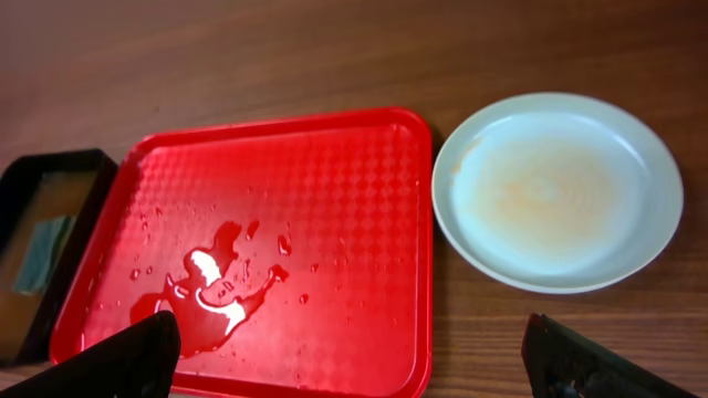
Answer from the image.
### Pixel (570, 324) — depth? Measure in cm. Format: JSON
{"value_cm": 27.6}

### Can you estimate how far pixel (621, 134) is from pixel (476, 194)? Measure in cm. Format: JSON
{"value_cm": 13.5}

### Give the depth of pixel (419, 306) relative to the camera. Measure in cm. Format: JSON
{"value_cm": 30.8}

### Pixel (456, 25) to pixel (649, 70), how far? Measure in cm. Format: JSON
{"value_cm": 21.1}

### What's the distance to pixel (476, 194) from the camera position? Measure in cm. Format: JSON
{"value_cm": 33.8}

